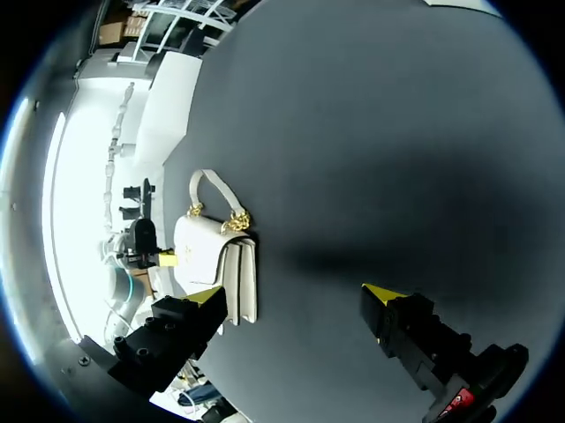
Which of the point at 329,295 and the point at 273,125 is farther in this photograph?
the point at 273,125

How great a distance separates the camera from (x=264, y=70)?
0.684ft

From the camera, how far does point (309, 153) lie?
170mm

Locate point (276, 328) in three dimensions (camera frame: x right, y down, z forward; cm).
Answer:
(-2.0, 14.2, 21.0)

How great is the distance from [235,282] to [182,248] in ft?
0.489

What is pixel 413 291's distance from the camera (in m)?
0.112

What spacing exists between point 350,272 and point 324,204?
0.064 m

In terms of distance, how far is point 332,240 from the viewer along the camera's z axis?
0.521 ft

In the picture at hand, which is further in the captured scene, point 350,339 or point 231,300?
point 231,300

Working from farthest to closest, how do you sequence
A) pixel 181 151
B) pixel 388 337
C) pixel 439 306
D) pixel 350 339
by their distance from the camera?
pixel 181 151 → pixel 350 339 → pixel 439 306 → pixel 388 337

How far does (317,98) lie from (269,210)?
0.132m

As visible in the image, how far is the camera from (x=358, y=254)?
143mm

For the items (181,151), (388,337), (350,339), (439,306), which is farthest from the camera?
(181,151)

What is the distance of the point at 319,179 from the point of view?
0.165 meters

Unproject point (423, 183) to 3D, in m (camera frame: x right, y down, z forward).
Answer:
(0.093, -0.025, 0.107)

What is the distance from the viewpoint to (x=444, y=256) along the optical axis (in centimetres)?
9.8

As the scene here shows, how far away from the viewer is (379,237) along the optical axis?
0.132 m

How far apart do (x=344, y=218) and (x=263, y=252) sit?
0.359 feet

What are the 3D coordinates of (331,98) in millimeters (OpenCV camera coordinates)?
(38, -115, 148)

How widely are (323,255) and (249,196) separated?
121 mm

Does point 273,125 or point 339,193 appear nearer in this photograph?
point 339,193

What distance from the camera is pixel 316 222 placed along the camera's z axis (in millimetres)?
169

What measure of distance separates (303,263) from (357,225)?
67 mm
